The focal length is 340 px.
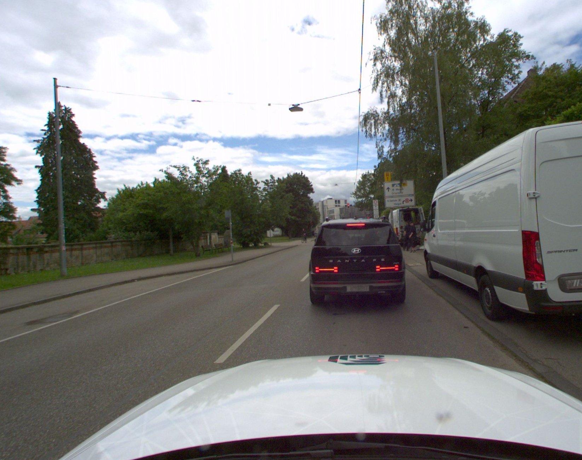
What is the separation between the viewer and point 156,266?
1929cm

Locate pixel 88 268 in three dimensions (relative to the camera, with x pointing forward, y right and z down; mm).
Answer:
(19414, -9834, 1918)

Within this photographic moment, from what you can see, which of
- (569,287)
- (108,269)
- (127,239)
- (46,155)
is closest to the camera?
(569,287)

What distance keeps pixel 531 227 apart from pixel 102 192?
58045 mm

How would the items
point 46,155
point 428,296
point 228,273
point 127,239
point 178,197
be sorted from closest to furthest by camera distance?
point 428,296 < point 228,273 < point 178,197 < point 127,239 < point 46,155

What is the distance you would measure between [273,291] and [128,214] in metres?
19.8

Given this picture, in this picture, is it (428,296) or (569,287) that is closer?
(569,287)

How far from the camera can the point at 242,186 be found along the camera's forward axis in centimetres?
3247

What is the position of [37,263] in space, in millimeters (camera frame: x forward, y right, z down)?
(19235, -11958, 1577)

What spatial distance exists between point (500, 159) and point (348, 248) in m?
2.81

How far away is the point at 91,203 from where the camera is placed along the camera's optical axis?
51.2 meters

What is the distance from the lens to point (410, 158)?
19.5 metres

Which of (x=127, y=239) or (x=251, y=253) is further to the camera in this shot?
(x=127, y=239)

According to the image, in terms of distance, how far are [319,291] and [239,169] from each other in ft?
91.0

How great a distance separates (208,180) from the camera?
25.6m

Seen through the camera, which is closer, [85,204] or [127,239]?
[127,239]

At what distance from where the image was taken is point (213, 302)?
7.91 metres

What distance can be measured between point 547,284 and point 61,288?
567 inches

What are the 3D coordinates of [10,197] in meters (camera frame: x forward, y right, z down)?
(47.15, -32.23, -3.83)

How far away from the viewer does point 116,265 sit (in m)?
21.4

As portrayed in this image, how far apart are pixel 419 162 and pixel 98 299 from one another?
53.0ft

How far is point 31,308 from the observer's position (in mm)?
10173

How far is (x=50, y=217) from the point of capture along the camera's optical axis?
4904 centimetres
